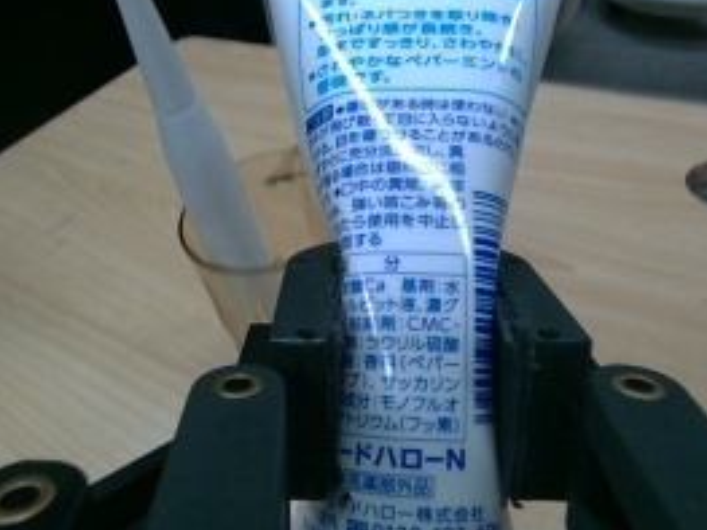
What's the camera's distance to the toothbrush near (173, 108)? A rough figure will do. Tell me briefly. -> Somewhere near 19 cm.
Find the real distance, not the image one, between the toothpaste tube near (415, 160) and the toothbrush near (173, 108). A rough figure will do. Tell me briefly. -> Estimated: 13 cm.
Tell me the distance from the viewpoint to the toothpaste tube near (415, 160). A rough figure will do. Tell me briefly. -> Around 9 cm.
